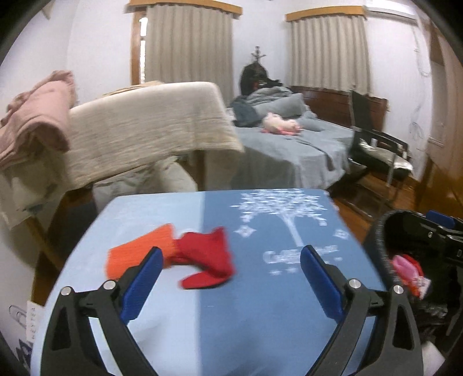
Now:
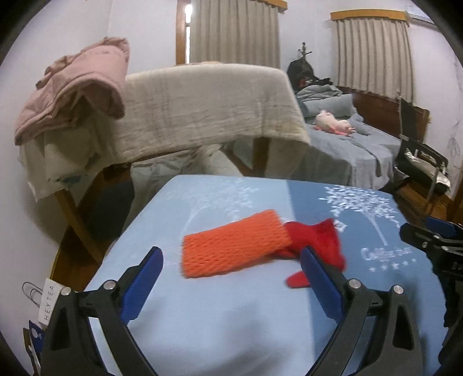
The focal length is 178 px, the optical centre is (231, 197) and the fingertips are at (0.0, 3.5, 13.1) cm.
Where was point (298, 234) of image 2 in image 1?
[190, 243]
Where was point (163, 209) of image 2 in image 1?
[100, 229]
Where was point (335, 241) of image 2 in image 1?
[224, 247]
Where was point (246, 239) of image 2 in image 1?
[145, 249]
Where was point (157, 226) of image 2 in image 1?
[94, 243]
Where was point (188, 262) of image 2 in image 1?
[110, 270]
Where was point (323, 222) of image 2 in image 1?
[216, 231]
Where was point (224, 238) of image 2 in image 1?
[132, 249]
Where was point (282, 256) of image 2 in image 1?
[179, 262]
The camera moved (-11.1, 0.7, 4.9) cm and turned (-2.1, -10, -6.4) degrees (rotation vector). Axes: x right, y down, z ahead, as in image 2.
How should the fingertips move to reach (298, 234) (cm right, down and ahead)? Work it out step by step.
Same point in image 1: (190, 243)
Lens distortion: too large to triangulate
Estimated depth ~ 21.7 cm
Right of the camera ~ 8.7 cm
Down from the camera ~ 4.9 cm
From the fingertips = (right, down, depth) - fingertips = (8.7, 4.9, 21.7) - (0.0, 3.5, 13.1) = (8.7, 1.4, 8.6) cm
Between the fingers? no
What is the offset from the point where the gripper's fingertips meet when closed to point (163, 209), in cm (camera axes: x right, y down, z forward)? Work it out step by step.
Same point in image 1: (100, 229)
Lens distortion: too large to triangulate
Estimated depth ~ 31.4 cm
Right of the camera ~ -12.6 cm
Down from the camera ~ 2.3 cm
From the fingertips = (right, down, depth) - fingertips = (-12.6, 2.3, 31.4) - (0.0, 3.5, 13.1) = (-12.6, -1.2, 18.3) cm
Between the fingers? no
